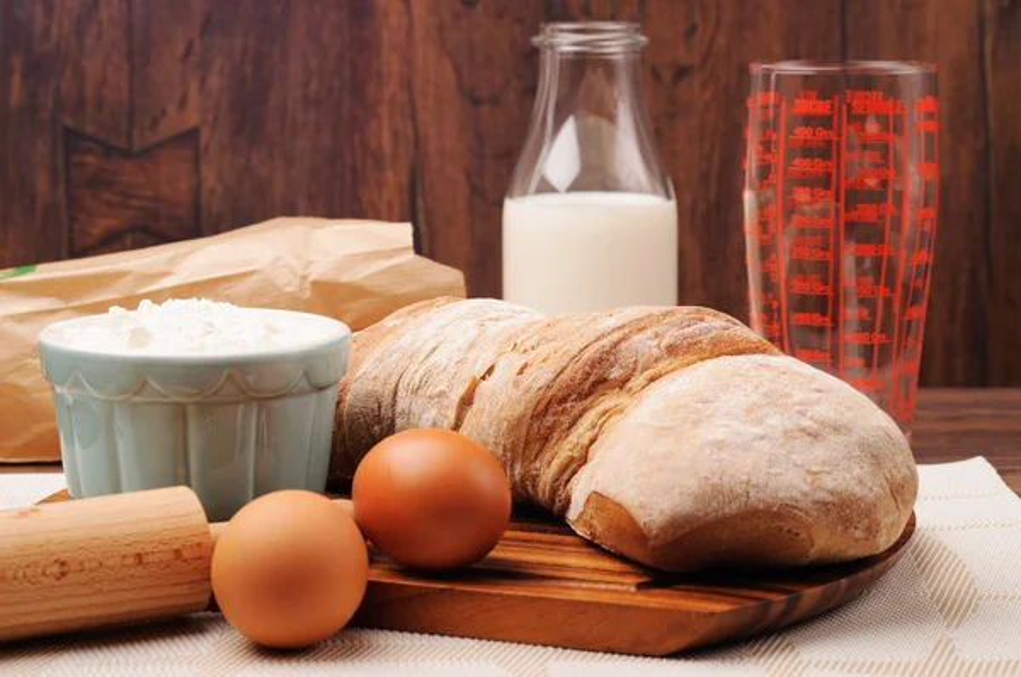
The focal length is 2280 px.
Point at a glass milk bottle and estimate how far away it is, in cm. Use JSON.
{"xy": [589, 182], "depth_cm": 96.6}
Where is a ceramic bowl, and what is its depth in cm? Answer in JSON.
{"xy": [196, 415], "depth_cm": 76.2}
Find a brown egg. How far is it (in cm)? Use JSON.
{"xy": [290, 568], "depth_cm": 67.2}
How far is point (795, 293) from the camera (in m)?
0.878
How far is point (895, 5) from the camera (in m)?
1.085
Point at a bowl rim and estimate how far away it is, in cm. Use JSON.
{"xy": [196, 356], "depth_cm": 75.3}
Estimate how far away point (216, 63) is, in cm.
110.5
